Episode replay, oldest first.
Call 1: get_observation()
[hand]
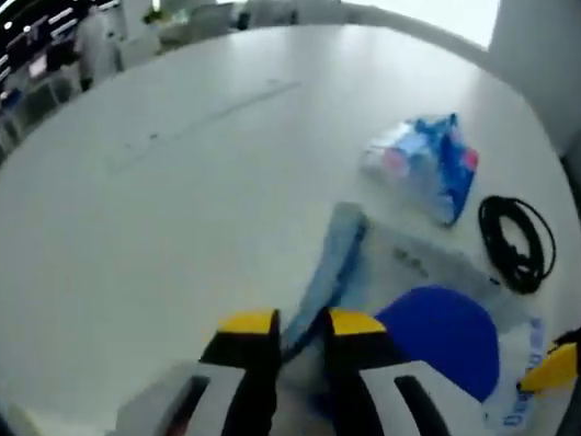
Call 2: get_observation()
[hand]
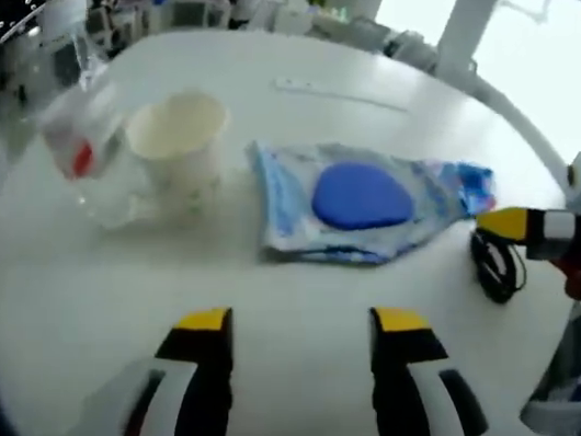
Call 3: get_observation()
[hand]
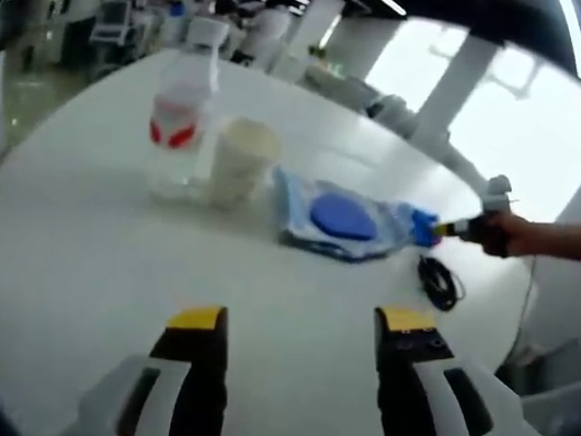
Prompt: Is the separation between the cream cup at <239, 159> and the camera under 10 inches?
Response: Yes.

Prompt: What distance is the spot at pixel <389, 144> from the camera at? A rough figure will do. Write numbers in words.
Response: Thirty-five inches.

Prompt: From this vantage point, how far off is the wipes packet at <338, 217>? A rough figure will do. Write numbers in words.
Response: Twelve inches.

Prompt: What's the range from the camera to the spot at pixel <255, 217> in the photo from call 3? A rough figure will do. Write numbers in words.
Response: Ten inches.

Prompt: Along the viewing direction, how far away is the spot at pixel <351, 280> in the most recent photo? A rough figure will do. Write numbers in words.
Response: Ten inches.

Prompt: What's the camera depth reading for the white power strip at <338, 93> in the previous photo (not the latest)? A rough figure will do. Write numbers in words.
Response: Fifteen inches.

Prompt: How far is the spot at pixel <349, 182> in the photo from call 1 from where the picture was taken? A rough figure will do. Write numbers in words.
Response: Seven inches.

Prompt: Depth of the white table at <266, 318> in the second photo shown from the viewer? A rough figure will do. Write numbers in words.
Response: Six inches.

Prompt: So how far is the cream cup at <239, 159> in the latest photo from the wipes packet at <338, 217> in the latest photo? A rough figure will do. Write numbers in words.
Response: Six inches.

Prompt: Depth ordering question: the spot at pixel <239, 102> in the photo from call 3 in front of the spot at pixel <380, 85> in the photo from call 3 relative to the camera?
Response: Yes.

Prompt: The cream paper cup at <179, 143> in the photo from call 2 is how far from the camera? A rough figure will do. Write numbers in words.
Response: Five inches.

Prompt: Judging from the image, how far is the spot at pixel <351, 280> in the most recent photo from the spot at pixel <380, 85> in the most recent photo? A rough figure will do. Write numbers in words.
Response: One hundred sixty-seven inches.

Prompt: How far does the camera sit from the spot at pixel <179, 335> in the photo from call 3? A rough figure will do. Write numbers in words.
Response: Three inches.

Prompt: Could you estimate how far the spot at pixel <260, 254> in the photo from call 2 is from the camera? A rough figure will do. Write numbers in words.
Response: Seven inches.

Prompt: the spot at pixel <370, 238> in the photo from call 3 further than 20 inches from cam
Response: No.

